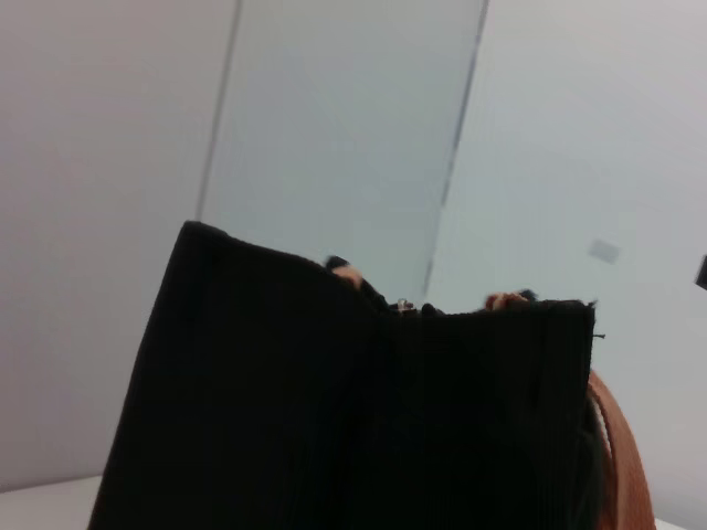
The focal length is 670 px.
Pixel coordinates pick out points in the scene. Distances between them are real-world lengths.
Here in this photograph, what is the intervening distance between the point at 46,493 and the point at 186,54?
1.051 feet

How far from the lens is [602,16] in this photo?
80.1 centimetres

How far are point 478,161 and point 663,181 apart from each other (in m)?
0.214

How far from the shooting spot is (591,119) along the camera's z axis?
2.615 feet

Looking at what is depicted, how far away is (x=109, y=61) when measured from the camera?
17.44 inches

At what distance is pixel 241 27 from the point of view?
20.92 inches

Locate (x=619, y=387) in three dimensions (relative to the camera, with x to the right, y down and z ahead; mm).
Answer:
(303, 132, 754)

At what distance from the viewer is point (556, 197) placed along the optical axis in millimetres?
809

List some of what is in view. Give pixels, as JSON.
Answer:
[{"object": "bag", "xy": [365, 420]}]

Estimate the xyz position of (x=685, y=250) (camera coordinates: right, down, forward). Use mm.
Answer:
(368, -20, 738)

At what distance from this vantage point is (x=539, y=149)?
823mm

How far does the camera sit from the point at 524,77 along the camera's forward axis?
84.1 centimetres

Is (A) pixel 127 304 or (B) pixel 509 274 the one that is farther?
(B) pixel 509 274

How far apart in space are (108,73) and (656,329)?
61.0 centimetres

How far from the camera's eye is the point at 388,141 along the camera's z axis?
74.2cm

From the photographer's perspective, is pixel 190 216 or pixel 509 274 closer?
pixel 190 216

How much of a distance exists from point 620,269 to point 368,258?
0.936ft

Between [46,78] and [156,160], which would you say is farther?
[156,160]
